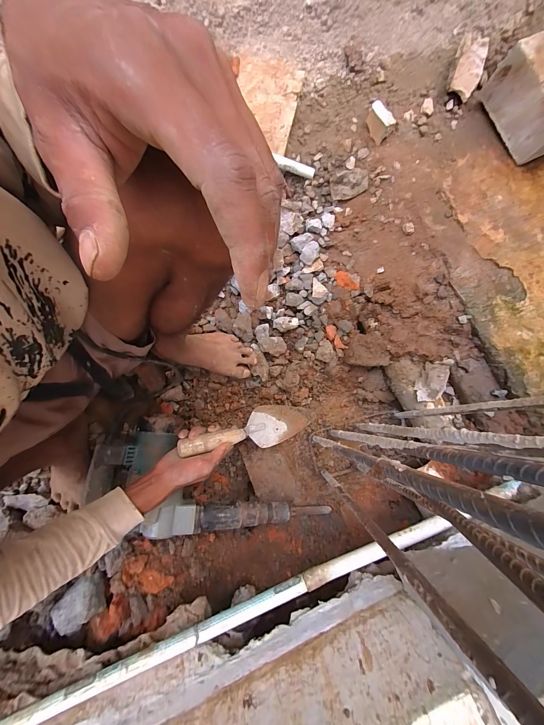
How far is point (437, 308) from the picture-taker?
1.934 feet

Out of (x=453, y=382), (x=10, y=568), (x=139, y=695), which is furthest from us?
(x=453, y=382)

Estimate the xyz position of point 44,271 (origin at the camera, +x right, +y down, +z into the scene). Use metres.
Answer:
(-0.212, -0.085, 0.246)

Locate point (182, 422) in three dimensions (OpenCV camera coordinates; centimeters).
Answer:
(-19.3, 13.0, 57.0)

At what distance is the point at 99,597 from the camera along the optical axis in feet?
1.638

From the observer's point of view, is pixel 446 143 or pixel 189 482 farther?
pixel 446 143

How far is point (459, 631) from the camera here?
0.153 meters

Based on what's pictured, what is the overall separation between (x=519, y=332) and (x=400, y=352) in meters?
0.234

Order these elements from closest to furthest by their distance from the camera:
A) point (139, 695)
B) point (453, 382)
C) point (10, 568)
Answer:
point (10, 568)
point (139, 695)
point (453, 382)

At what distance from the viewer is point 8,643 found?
492 mm

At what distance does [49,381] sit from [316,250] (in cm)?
57.2

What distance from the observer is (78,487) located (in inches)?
21.07

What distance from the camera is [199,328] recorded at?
25.11 inches

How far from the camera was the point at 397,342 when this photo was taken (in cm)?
61.5

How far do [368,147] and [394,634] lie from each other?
902 millimetres

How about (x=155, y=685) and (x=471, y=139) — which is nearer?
(x=155, y=685)

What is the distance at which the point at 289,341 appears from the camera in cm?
63.1

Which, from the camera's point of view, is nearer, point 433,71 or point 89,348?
point 89,348

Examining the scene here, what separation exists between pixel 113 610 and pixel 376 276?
854 mm

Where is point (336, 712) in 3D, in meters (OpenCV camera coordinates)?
(0.067, 0.366, 0.275)

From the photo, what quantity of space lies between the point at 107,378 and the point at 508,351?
31.59 inches

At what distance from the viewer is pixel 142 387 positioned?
23.58 inches

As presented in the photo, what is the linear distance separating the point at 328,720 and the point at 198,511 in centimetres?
34.8
